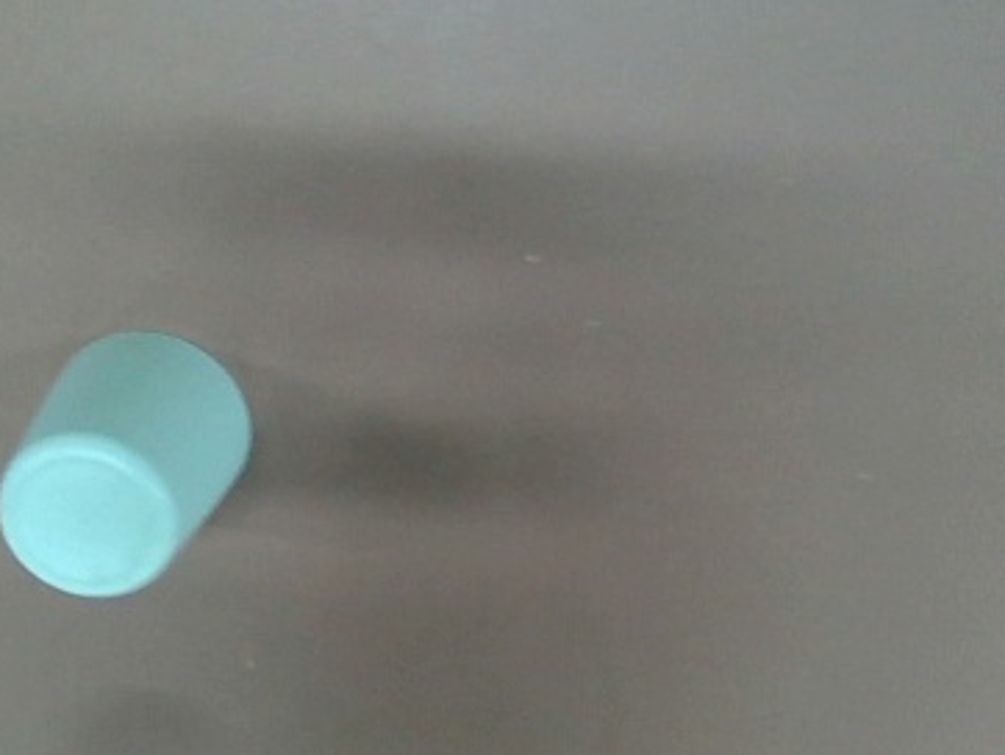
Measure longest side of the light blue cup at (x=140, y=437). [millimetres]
99
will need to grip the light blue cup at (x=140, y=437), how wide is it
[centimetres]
6.5
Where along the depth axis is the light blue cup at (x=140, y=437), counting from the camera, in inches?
13.2
